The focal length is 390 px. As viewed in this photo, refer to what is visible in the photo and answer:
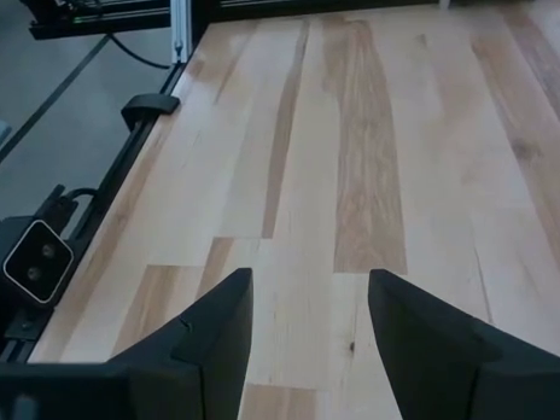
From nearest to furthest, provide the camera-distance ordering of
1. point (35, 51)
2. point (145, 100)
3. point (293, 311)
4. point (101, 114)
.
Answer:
point (293, 311) < point (145, 100) < point (101, 114) < point (35, 51)

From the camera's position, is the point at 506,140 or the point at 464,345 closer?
the point at 464,345

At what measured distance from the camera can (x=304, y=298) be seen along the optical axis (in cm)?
24.2

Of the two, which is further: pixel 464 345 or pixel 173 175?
pixel 173 175

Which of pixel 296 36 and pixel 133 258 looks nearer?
pixel 133 258

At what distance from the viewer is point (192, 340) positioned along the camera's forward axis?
0.210 feet

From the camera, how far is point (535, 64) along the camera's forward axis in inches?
14.87

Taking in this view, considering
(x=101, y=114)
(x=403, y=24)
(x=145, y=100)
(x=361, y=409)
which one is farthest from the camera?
(x=101, y=114)

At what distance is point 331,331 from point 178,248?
0.411 feet

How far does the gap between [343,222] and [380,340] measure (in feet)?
0.61

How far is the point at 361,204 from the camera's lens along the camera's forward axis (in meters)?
0.29

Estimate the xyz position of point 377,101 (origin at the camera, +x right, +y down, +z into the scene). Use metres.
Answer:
(0.091, -0.102, 0.370)

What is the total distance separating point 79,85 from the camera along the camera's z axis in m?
2.25

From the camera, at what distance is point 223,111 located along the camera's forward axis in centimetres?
39.3

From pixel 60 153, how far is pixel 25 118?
485 millimetres

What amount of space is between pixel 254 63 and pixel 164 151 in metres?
0.17

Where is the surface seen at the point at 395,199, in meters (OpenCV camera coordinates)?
(0.084, -0.007, 0.287)

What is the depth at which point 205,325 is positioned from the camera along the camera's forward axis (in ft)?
0.23

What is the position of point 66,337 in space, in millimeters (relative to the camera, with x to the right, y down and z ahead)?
(-136, 81, 244)

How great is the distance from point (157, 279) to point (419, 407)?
8.66 inches

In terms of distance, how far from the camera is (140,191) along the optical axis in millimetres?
329

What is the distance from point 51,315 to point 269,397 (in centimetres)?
15.8

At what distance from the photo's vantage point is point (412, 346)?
7.9 cm
